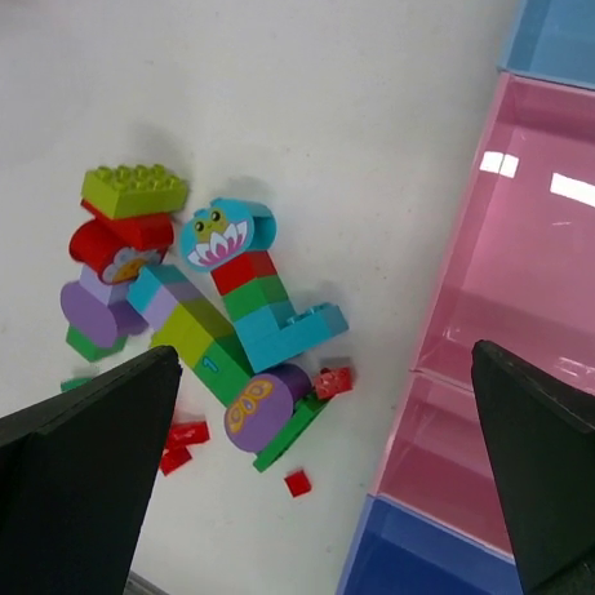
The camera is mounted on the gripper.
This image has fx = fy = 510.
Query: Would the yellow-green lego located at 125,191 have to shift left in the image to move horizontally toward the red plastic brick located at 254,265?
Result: No.
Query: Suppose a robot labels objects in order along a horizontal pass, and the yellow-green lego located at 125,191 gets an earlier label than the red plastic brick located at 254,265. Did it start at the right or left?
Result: Left.
